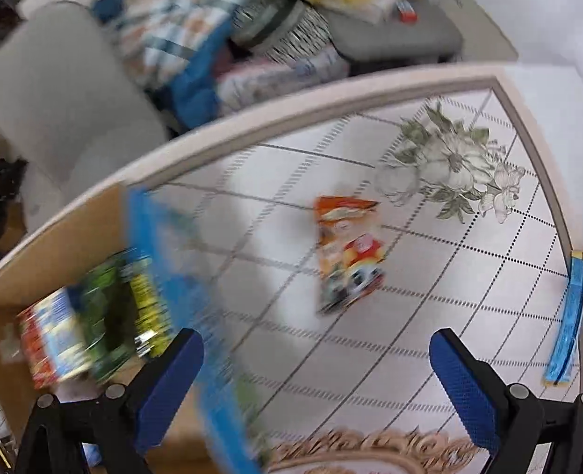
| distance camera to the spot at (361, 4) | 54 centimetres |
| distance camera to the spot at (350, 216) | 21 centimetres |
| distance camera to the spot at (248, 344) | 24 centimetres |
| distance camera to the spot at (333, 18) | 60 centimetres |
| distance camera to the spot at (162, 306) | 15 centimetres |
